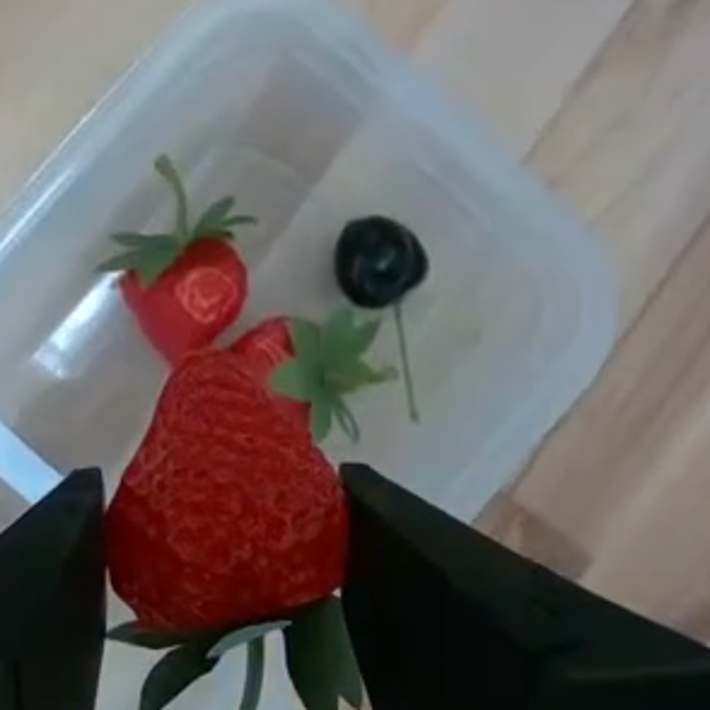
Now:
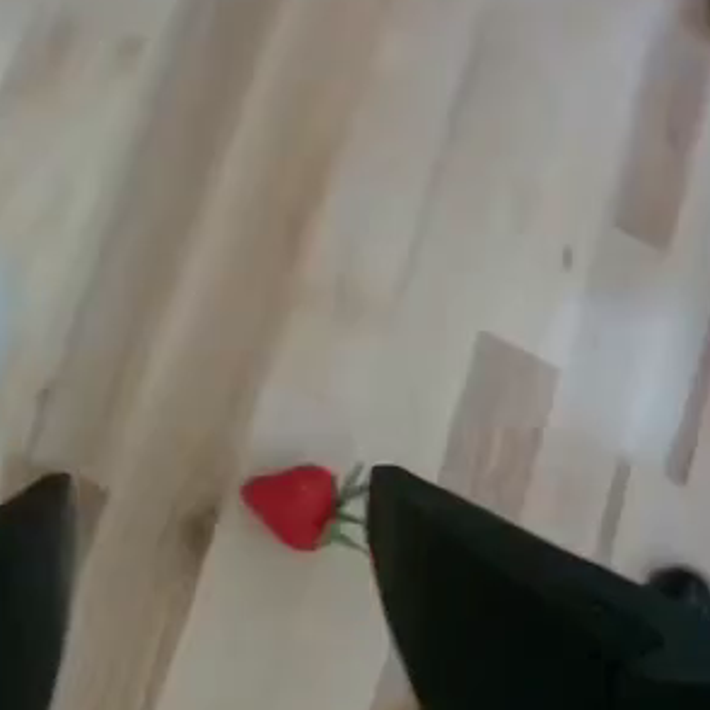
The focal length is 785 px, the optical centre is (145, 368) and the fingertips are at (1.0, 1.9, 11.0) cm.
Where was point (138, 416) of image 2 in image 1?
[655, 478]
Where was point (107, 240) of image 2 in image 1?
[685, 251]
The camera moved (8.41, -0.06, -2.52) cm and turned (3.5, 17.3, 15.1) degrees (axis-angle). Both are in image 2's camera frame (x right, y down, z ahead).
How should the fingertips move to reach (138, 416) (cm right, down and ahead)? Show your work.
In image 1: (655, 478)
Lens distortion: small
With the camera's turn undone = (655, 478) rotated by (-3.5, -17.3, -15.1) degrees = (384, 418)
Shift in x = 384 - 138 = 246 px
Pixels from centre = 384 - 145 = 239 px
Depth = (focal length * move right - pixels from centre * move ahead) / shift = (785 * 8.41 - 239 * (-2.52)) / 246 = (6601.85 - (-602.28)) / 246 = 7204.13 / 246 = 29.3 cm
Right of the camera = (x - centre x) * depth / focal length = (138 - 145) * 29.3 / 785 = -0.3 cm
Down from the camera = (y - centre y) * depth / focal length = (416 - 368) * 29.3 / 785 = 1.8 cm
Offset = (right, down, depth) - fingertips = (-0.3, 1.8, 29.3) - (1.0, 1.9, 11.0) = (-1.3, -0.1, 18.3) cm
Would the fingertips close on that exact spot? no
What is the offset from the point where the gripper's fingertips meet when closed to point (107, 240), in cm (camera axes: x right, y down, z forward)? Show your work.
In image 1: (685, 251)
Lens distortion: small
With the camera's turn undone = (685, 251) rotated by (-3.5, -17.3, -15.1) degrees = (353, 223)
Shift in x = 353 - 107 = 246 px
Pixels from centre = 353 - 145 = 208 px
Depth = (focal length * move right - pixels from centre * move ahead) / shift = (785 * 8.41 - 208 * (-2.52)) / 246 = (6601.85 - (-524.16)) / 246 = 7126.01 / 246 = 29.0 cm
Right of the camera = (x - centre x) * depth / focal length = (107 - 145) * 29.0 / 785 = -1.4 cm
Down from the camera = (y - centre y) * depth / focal length = (240 - 368) * 29.0 / 785 = -4.7 cm
Offset = (right, down, depth) - fingertips = (-1.4, -4.7, 29.0) - (1.0, 1.9, 11.0) = (-2.4, -6.6, 18.0) cm
Would the fingertips close on that exact spot? no
